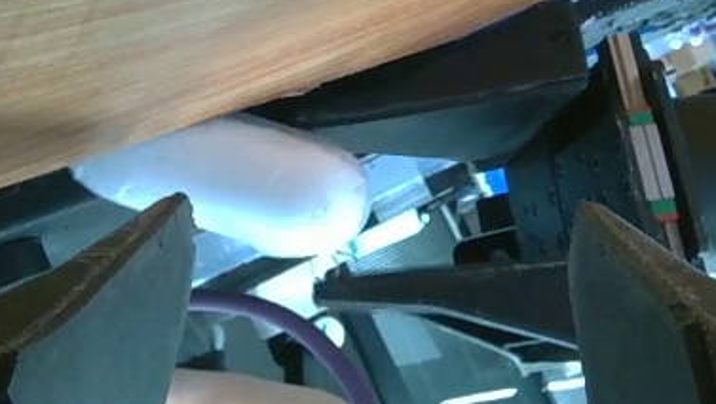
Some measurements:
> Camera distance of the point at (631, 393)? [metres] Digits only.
0.111
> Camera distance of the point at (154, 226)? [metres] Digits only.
0.128
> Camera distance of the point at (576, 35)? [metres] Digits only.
0.204
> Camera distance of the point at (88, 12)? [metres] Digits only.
0.089
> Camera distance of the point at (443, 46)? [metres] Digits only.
0.202
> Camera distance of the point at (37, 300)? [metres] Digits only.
0.097
